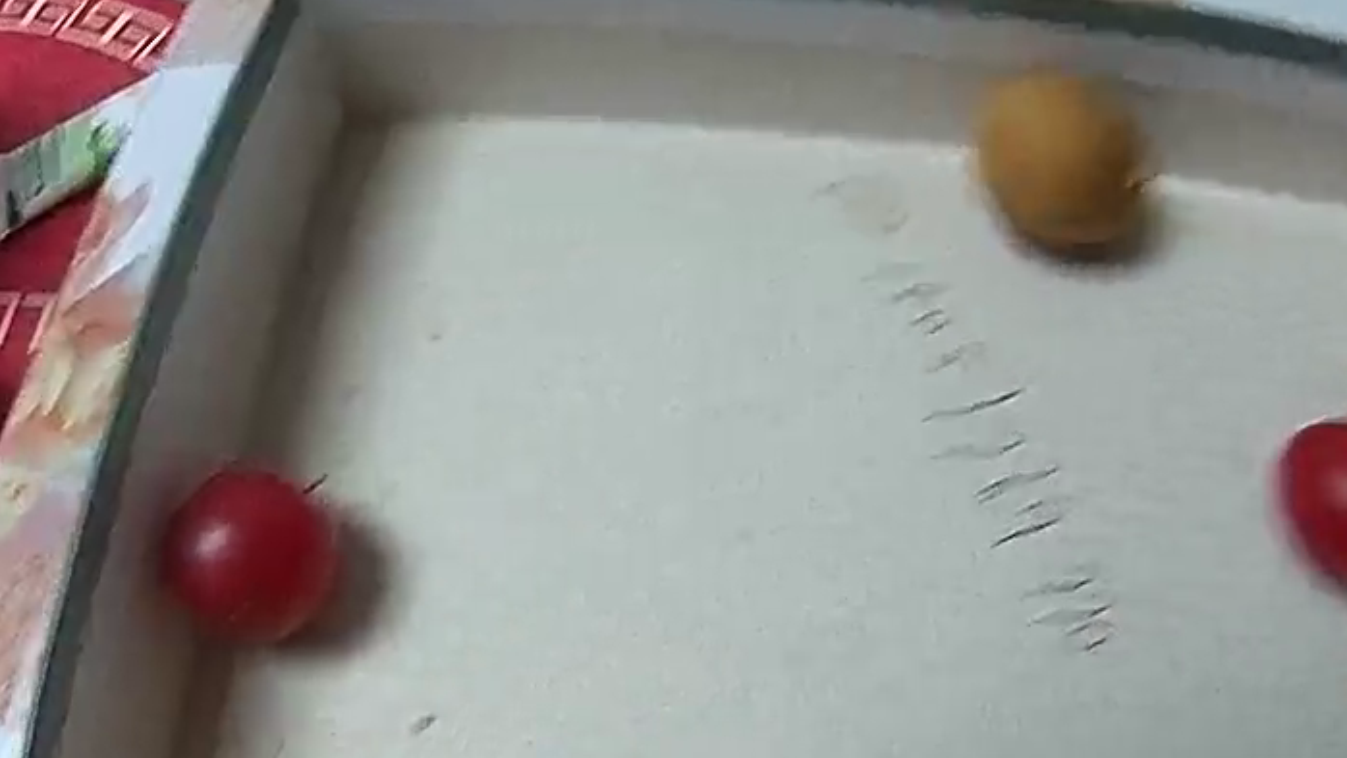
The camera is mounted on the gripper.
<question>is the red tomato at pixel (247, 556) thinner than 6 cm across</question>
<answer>yes</answer>
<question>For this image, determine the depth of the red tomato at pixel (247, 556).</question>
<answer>Its depth is about 14.4 cm.</answer>
